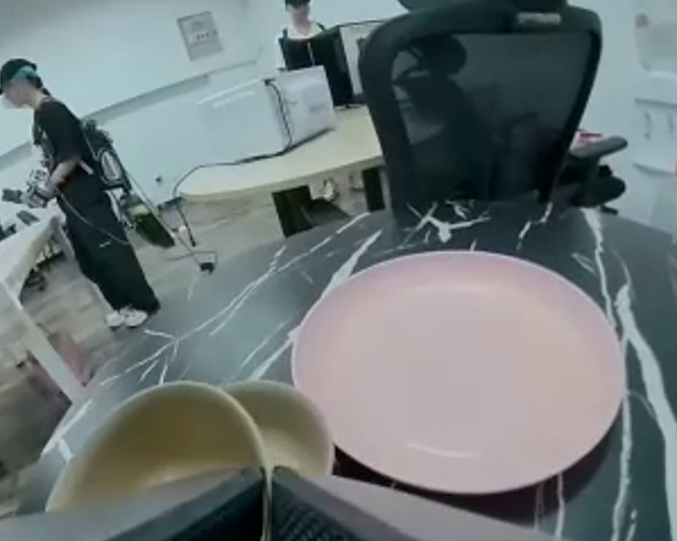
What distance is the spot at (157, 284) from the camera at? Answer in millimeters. 2244 mm
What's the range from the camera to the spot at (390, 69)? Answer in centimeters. 44 cm
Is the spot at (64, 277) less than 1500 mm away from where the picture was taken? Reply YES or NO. NO
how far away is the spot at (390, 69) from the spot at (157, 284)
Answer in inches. 90 in
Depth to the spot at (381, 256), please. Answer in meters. 0.45 m
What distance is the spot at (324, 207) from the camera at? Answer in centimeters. 93 cm
